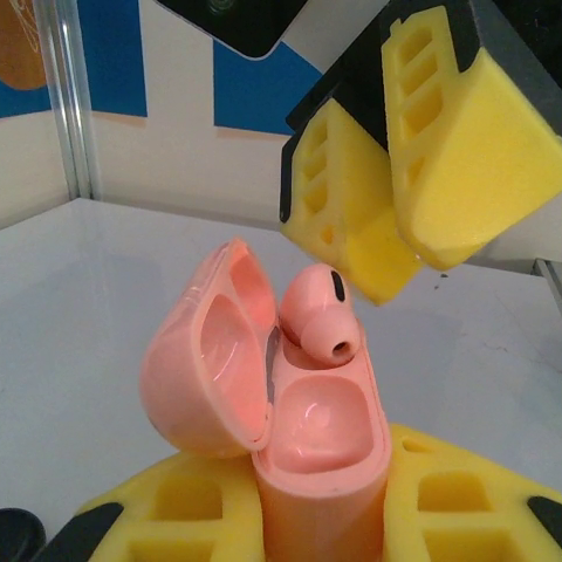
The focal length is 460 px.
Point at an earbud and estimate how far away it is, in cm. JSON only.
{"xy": [319, 321], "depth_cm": 9.2}
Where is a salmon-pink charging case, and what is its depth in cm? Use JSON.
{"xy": [315, 438], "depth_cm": 7.3}
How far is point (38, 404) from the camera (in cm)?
33.8
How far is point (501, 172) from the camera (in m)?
0.090
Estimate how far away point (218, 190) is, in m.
0.735
